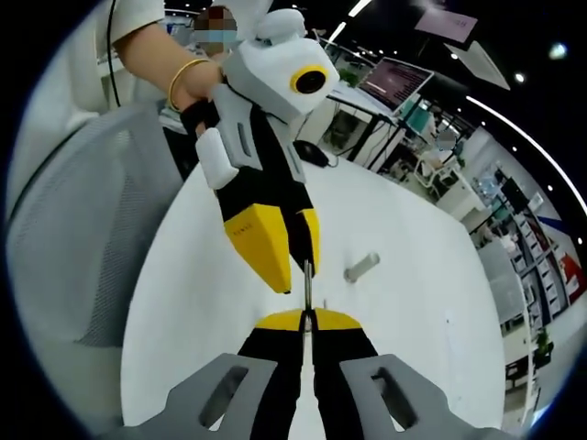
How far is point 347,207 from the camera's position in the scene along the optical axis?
41.3 centimetres

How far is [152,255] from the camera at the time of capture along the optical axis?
19.3 centimetres

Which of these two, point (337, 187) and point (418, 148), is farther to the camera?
point (418, 148)

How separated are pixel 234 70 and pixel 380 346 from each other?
35.9 centimetres

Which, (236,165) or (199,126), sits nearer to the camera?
(236,165)

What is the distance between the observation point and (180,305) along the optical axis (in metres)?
0.177

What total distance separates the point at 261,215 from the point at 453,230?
34.94 inches

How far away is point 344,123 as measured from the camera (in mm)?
2258

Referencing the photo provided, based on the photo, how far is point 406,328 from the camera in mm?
275

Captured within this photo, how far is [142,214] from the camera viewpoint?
0.210 m

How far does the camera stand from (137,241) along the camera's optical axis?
0.201 meters

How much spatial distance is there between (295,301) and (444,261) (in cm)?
49.3

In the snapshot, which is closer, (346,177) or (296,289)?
(296,289)

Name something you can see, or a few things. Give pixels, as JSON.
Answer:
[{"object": "thin cotter pin", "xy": [306, 286]}]

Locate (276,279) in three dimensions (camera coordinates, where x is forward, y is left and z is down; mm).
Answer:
(99, 14, 29)

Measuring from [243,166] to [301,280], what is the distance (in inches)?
8.03

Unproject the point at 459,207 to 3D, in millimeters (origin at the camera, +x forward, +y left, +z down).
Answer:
(2505, -2671, -284)

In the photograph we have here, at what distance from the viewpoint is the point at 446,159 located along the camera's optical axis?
1743 millimetres
